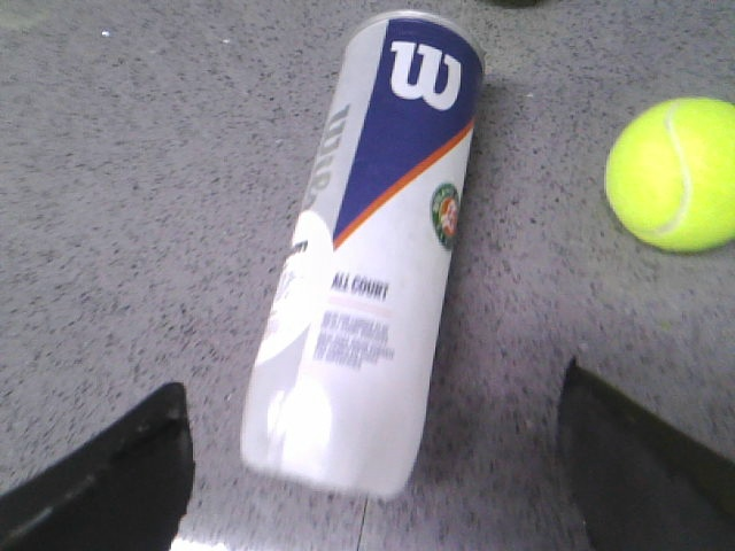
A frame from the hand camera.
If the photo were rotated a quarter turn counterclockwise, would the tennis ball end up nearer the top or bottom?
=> top
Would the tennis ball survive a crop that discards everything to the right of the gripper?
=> no
